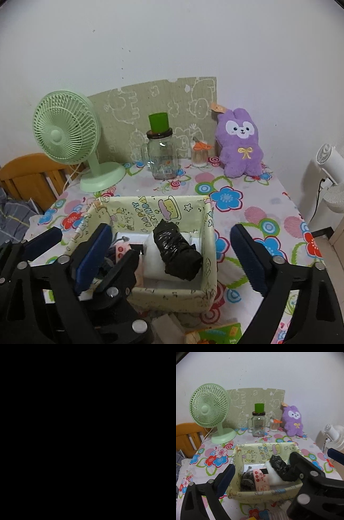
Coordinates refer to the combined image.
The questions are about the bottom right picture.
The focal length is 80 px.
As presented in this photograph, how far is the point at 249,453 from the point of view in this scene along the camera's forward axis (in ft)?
0.818

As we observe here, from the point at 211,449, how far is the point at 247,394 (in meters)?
0.394

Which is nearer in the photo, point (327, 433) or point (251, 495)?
point (251, 495)

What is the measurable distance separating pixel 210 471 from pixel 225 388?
0.485 m

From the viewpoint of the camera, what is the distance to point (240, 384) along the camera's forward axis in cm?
42.5

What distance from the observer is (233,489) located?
0.131 metres

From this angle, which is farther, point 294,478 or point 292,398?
point 292,398

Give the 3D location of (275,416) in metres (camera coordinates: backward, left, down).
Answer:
(-0.559, -0.113, -0.146)

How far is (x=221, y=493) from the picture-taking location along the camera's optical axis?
62 millimetres

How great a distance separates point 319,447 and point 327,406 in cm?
51.4

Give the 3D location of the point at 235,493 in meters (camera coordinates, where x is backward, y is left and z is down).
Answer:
(-0.110, 0.046, 0.101)

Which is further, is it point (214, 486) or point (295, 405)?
point (295, 405)

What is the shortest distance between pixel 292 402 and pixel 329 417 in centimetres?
49.0

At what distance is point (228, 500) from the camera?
16.2cm

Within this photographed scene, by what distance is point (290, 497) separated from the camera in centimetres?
15.1

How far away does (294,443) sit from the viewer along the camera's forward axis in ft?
0.795

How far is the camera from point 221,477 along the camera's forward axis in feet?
0.244
